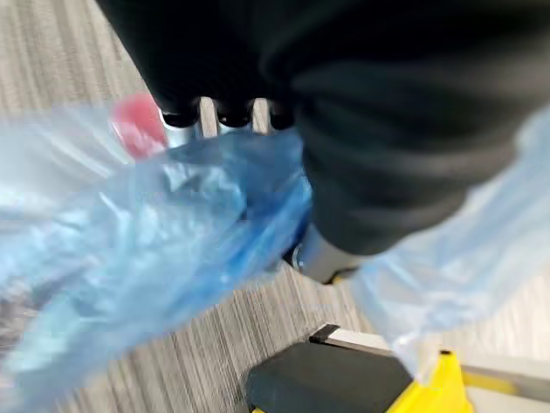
What depth would a depth sensor at the camera report for pixel [170, 303] (meters)? A rough figure will do. Its depth is about 0.12 meters.
How far away does pixel [65, 356] sit from the point where this was shot (meters)? A rough figure will do. The depth is 0.13 meters.
Depth reading at pixel [323, 214] (meters)? A rough figure will do. 0.07 meters from the camera.
